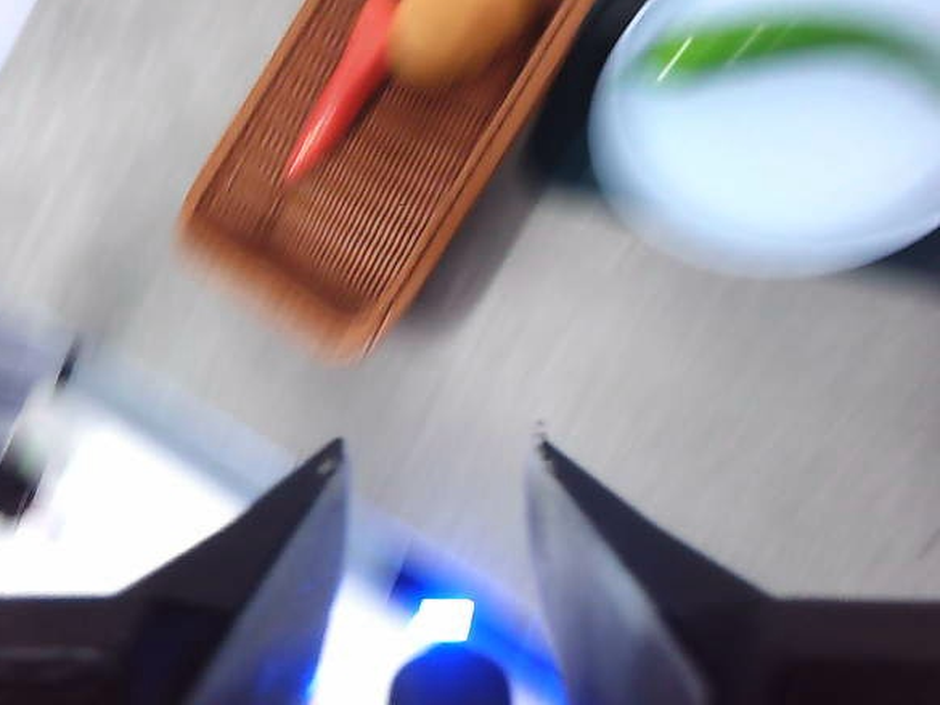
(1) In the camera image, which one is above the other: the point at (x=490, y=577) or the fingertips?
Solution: In the camera image, the fingertips are above the point at (x=490, y=577).
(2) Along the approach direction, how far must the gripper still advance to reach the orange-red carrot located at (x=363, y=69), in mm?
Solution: Only counting the approach direction, the orange-red carrot located at (x=363, y=69) is forward of the fingertip plane by 391mm.
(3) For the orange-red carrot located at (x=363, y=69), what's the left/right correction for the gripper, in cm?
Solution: The lateral move that lines the hand up with the orange-red carrot located at (x=363, y=69) is 5cm to the left.
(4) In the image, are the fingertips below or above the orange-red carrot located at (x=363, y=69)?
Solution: In the image, the fingertips are below the orange-red carrot located at (x=363, y=69).
